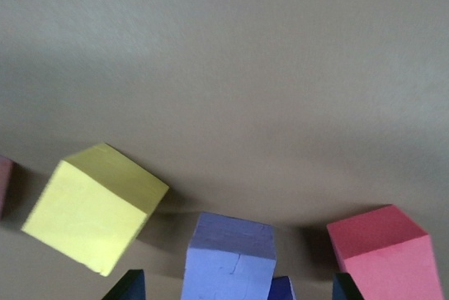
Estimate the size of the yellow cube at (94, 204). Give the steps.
Actual size ≈ 8.1 cm
Endpoints: (62, 252), (126, 157)
Size in the image = √((126 − 62)² + (252 − 157)²) = 115 px
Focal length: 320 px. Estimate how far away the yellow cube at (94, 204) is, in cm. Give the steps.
Depth = focal length × actual size / size in the image = 320 × 8.1 / 115 = 22.5 cm
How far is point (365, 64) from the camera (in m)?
0.244
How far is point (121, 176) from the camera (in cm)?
23.1
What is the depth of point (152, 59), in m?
0.242
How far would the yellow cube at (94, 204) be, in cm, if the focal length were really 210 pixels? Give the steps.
Depth = focal length × actual size / size in the image = 210 × 8.1 / 115 = 14.8 cm
